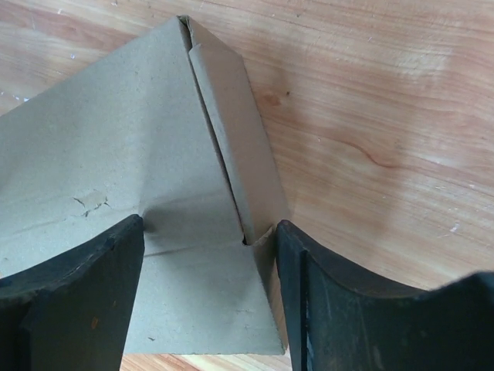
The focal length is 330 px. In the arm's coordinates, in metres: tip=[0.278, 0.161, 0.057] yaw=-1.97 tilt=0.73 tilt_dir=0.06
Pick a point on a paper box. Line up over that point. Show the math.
Paper box: pixel (92, 170)
Going straight down, the gripper lands at: (208, 223)
Gap right in the picture ≈ -0.056 m
Gap up in the picture ≈ 0.022 m
Picture right, in the arm's axes = (cos(yaw), sin(yaw)) = (cos(-1.97), sin(-1.97)) = (-0.389, -0.921)
Picture up, in the arm's axes = (-sin(yaw), cos(yaw)) = (0.921, -0.389)
Move = gap right × picture right + gap up × picture up = -0.056 × (-0.389, -0.921) + 0.022 × (0.921, -0.389) = (0.042, 0.043) m
Target = tip + move = (0.278, 0.161) + (0.042, 0.043) = (0.320, 0.204) m
Length of the move = √(0.042² + 0.043²) = 0.060 m
Lined up already (within 0.02 m)? 0.060 ≥ 0.02, so no
